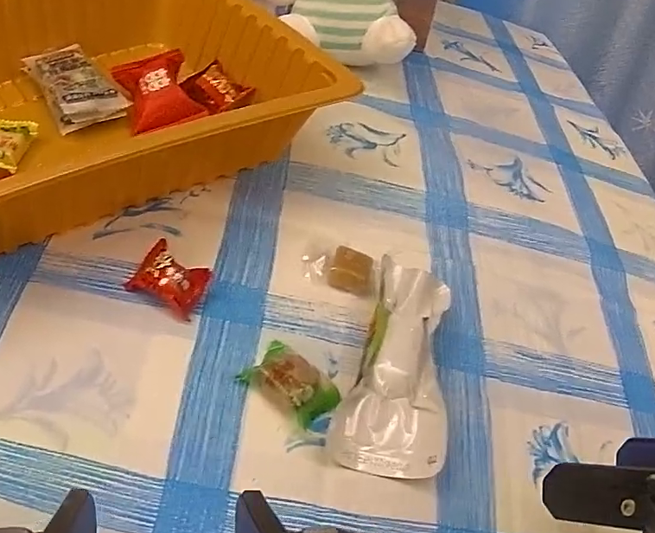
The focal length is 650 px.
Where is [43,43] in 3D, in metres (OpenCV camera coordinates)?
(-0.189, -0.162, 0.403)

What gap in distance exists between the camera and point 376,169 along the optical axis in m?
0.42

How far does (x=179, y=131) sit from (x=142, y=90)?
110mm

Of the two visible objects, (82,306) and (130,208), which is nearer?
(82,306)

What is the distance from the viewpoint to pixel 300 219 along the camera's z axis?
36.8cm

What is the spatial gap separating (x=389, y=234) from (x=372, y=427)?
143 mm

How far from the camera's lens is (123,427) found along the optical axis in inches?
9.82

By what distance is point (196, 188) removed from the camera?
366mm

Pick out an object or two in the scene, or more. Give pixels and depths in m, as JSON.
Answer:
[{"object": "orange tray", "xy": [90, 216], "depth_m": 0.321}, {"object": "red candy", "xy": [169, 279], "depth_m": 0.291}, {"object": "green-wrapped candy", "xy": [293, 385], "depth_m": 0.269}, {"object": "silver pouch", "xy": [397, 381], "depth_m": 0.277}, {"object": "brown toffee", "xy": [345, 266], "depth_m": 0.334}]

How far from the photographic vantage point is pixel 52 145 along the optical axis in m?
0.36

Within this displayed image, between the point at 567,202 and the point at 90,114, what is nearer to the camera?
the point at 90,114

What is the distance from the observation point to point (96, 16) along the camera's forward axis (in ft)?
1.38

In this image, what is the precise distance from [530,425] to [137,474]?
7.48 inches

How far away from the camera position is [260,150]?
0.37 metres

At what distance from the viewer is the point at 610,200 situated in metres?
0.48

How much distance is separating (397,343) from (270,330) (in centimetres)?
6.2

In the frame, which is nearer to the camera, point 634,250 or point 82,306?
point 82,306

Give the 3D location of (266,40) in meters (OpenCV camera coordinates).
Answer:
(-0.033, -0.144, 0.393)
